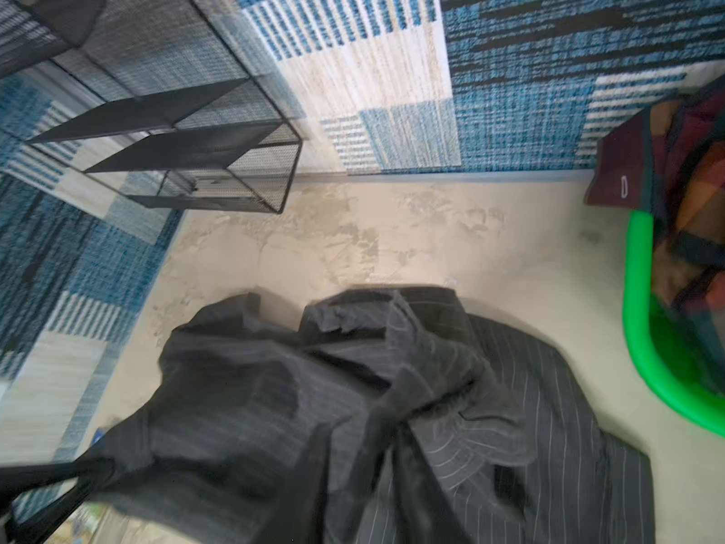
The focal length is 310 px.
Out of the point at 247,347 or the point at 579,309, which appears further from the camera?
the point at 247,347

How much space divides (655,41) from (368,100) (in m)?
0.284

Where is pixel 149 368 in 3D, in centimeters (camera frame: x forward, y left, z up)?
(55.3, 38.5, -16.2)

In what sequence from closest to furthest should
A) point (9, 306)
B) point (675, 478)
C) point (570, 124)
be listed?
point (675, 478) → point (570, 124) → point (9, 306)

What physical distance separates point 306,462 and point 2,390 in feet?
2.453

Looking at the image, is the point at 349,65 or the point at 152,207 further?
the point at 152,207

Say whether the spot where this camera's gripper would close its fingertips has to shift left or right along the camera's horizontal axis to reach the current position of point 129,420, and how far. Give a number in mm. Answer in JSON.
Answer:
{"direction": "left", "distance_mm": 232}

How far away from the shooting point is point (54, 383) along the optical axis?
0.570 meters

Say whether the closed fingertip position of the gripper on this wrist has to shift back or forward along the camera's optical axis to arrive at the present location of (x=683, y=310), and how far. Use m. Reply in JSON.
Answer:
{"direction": "forward", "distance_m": 0.145}

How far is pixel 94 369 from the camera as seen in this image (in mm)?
626

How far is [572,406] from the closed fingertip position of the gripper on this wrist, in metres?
0.287

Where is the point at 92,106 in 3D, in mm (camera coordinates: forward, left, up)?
(521, 465, 267)

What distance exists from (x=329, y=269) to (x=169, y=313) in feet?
1.124

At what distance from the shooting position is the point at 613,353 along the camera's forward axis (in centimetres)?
30.5

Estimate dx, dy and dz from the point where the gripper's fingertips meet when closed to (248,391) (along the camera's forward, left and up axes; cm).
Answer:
(27.0, 13.5, -8.3)

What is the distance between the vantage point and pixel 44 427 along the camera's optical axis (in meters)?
0.566

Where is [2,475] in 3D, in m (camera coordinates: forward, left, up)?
(0.234, 0.275, -0.145)

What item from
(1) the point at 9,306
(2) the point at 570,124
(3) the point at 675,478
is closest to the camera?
(3) the point at 675,478

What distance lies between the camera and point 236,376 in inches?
15.20

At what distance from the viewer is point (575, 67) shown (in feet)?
0.975

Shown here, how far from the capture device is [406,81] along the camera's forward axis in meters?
0.363

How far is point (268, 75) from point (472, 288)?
376 mm

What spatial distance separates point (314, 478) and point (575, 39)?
38.0 cm

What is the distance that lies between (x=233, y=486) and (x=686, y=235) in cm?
46.7

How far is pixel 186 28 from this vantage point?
0.377 metres

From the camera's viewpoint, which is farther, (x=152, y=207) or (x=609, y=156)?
(x=152, y=207)

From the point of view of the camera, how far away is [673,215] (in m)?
0.258
